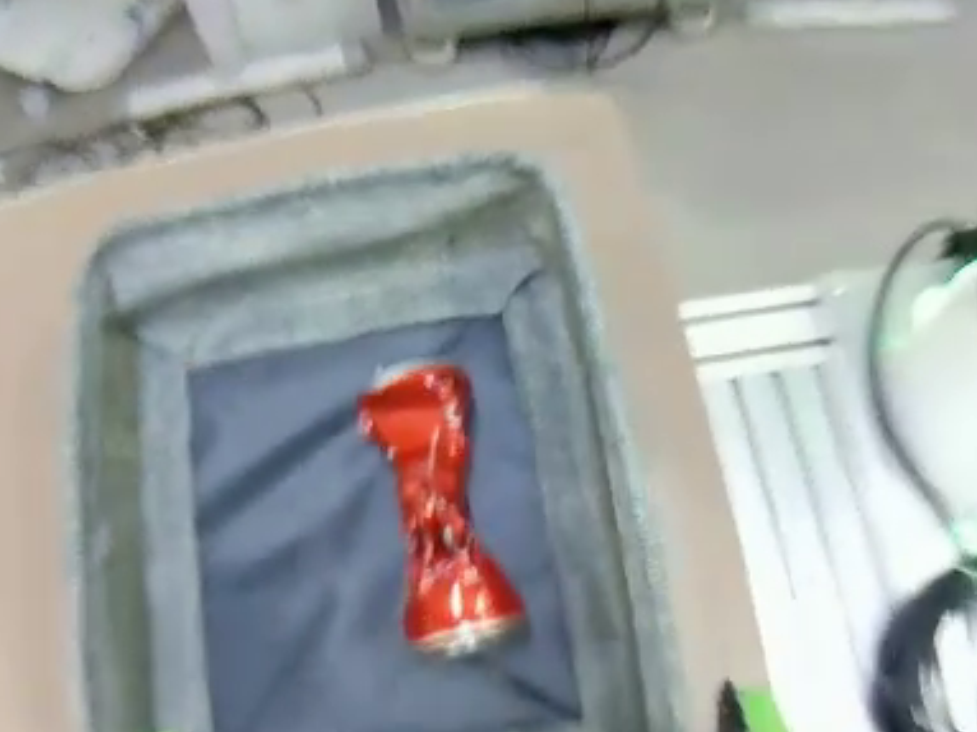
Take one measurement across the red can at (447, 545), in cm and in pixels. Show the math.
Real span ≈ 12.1 cm
Edges: (408, 366), (470, 650)
Apparent span = √((470 − 408)² + (650 − 366)²) = 291 px
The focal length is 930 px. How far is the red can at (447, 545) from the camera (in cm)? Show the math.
Distance from the camera = focal length × real span ÷ apparent span = 930 × 12.1 ÷ 291 = 38.7 cm
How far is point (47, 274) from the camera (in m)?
0.49
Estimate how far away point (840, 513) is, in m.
0.54
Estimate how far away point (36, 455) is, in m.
0.45
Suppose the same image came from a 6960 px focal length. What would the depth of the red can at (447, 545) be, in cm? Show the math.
Distance from the camera = focal length × real span ÷ apparent span = 6960 × 12.1 ÷ 291 = 289.4 cm
